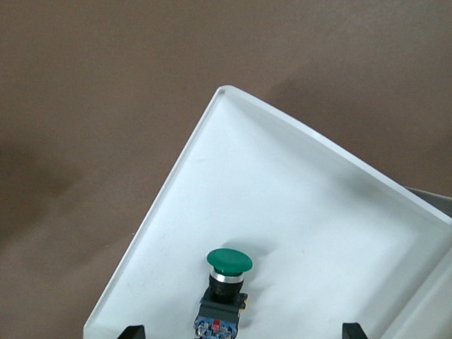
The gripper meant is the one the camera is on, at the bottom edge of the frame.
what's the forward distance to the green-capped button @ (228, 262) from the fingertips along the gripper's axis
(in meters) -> 0.113 m more.
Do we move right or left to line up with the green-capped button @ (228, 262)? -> Left!
